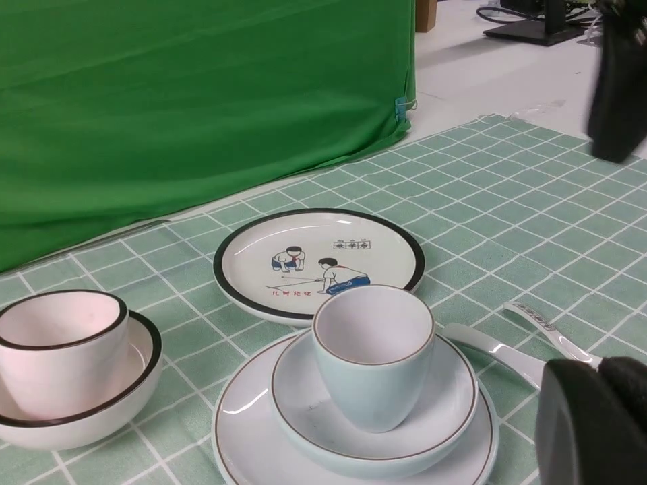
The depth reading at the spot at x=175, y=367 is 46.3 centimeters.
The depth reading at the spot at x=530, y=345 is 48.3 centimeters.
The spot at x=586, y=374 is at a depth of 10.4 centimeters.
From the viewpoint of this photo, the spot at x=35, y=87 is 55.4 centimeters away.
